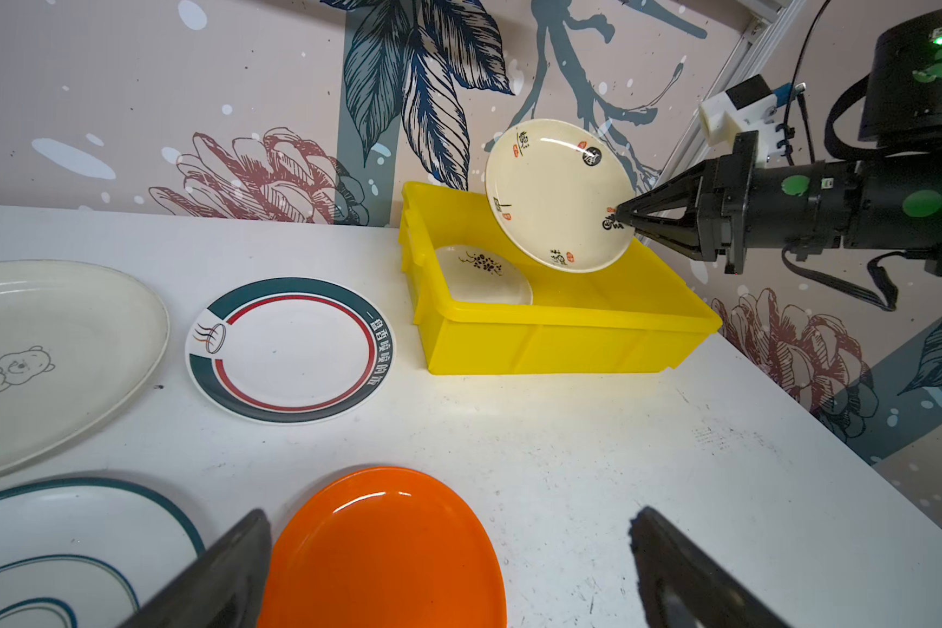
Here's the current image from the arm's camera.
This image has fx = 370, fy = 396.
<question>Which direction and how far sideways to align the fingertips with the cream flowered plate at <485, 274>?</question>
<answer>5.7 centimeters to the right or so.</answer>
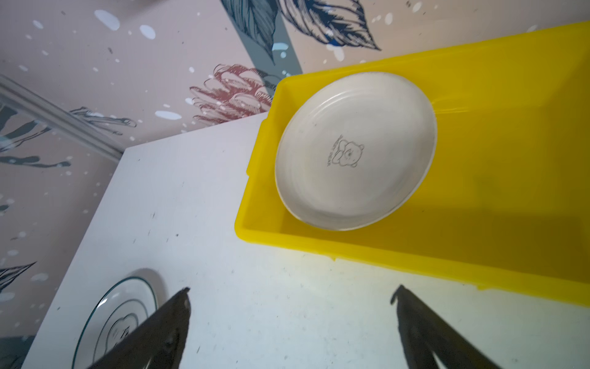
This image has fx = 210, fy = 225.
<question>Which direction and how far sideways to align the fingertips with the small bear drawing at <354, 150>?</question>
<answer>8.0 centimeters to the right or so.</answer>
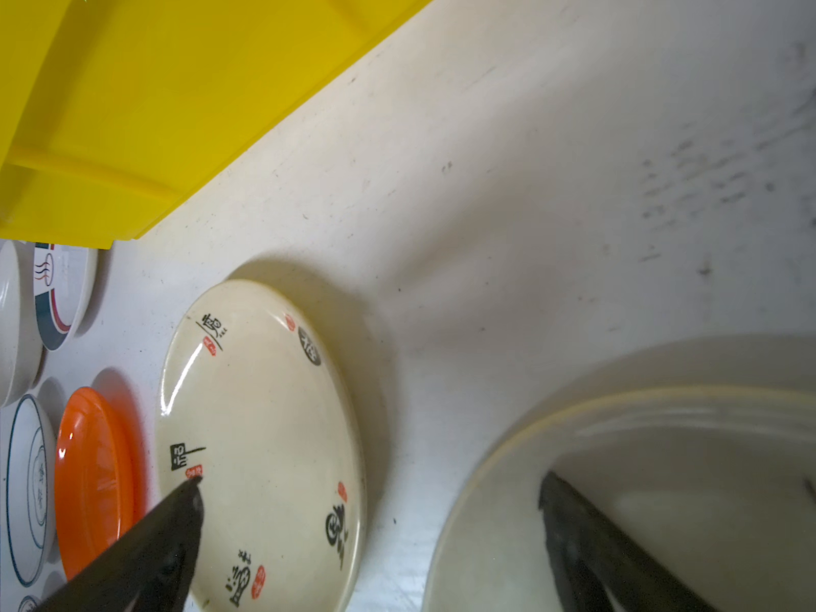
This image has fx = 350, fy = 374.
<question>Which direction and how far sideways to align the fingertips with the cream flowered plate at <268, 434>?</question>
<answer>5.0 centimeters to the left or so.</answer>
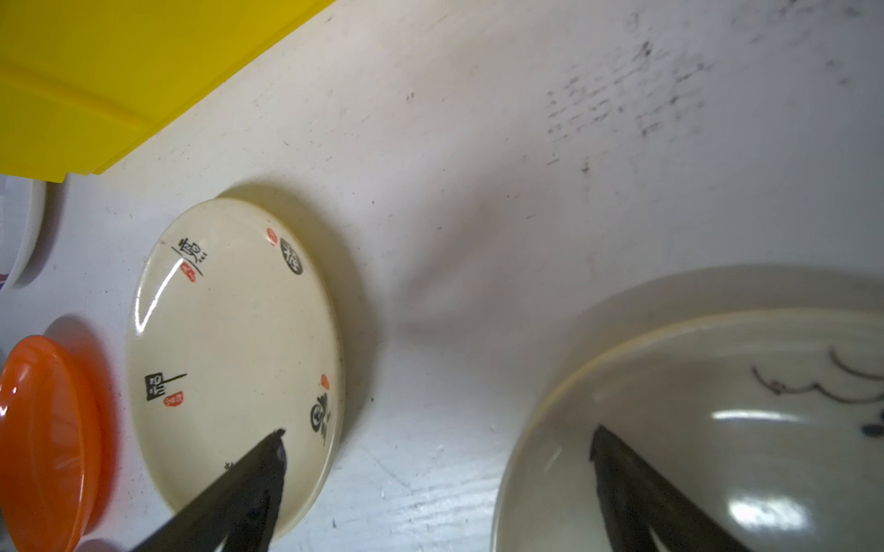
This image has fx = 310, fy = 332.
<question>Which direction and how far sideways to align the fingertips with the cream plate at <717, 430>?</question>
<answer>8.1 centimeters to the right or so.</answer>
